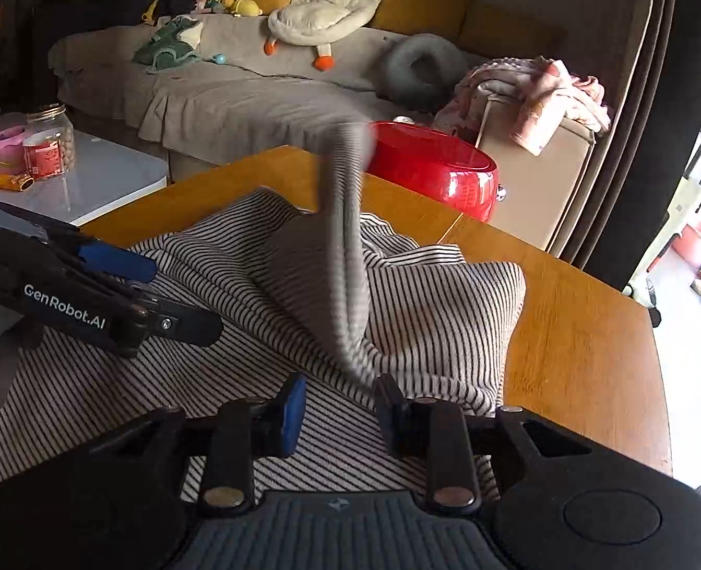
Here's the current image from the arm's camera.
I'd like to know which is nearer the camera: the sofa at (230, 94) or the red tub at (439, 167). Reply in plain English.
Of the sofa at (230, 94) and the red tub at (439, 167), nearest the camera position is the red tub.

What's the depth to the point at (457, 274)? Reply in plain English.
In this image, the depth of the point at (457, 274) is roughly 23.3cm.

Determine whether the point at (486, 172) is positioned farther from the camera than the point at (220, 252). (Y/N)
Y

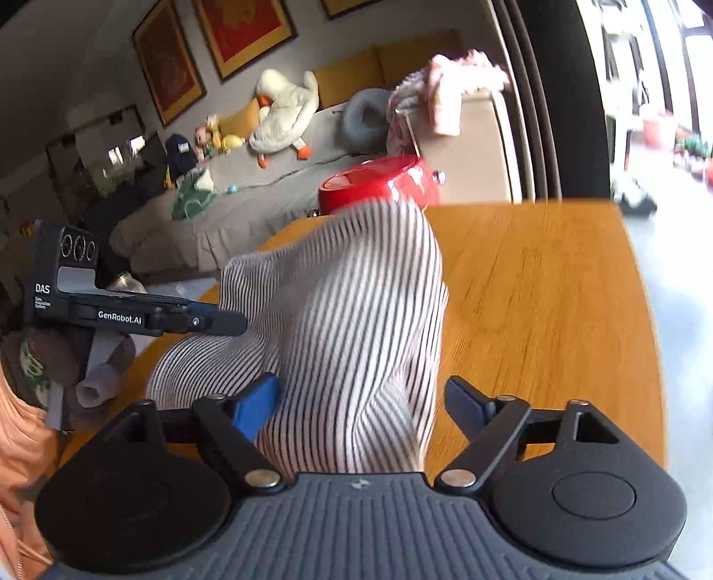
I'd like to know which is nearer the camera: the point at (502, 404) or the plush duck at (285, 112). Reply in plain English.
Of the point at (502, 404) and the plush duck at (285, 112), nearest the camera position is the point at (502, 404).

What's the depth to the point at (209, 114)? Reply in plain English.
In this image, the depth of the point at (209, 114) is roughly 201.1cm.

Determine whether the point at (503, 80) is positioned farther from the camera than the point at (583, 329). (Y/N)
Y

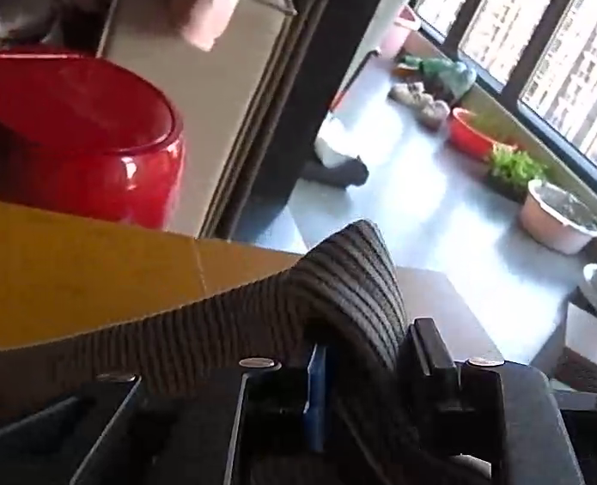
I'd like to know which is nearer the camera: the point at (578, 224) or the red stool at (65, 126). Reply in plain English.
Of the point at (578, 224) and the red stool at (65, 126), nearest the camera position is the red stool at (65, 126).

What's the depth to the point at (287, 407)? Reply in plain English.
In this image, the depth of the point at (287, 407) is roughly 10.0cm.

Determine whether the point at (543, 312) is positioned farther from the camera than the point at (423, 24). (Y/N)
N

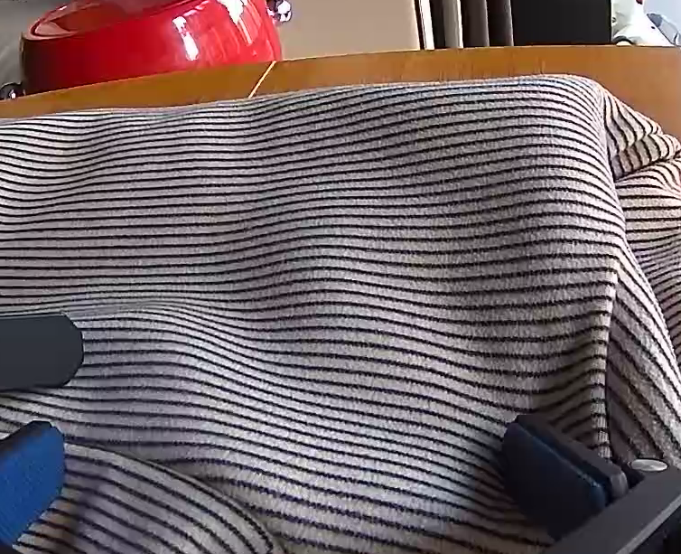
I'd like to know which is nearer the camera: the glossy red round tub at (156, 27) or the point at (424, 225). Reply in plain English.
Of the glossy red round tub at (156, 27) and the point at (424, 225), nearest the camera position is the point at (424, 225).

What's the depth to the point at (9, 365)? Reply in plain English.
In this image, the depth of the point at (9, 365) is roughly 14.5cm.

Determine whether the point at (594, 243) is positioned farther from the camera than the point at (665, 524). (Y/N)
Y

